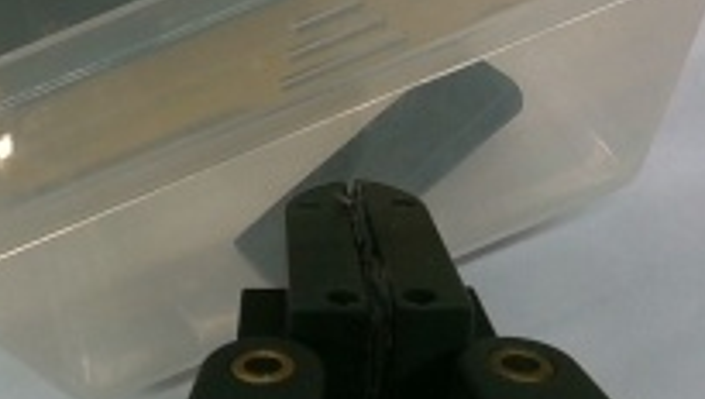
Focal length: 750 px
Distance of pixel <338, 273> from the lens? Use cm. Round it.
Looks like 9 cm.
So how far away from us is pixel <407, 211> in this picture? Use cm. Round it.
10 cm, roughly.
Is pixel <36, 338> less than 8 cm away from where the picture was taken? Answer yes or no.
no
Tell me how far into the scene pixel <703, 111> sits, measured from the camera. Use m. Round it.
I'd estimate 0.18 m.
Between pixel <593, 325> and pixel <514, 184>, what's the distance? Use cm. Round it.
It comes to 3 cm.
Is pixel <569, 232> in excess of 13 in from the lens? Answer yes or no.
no
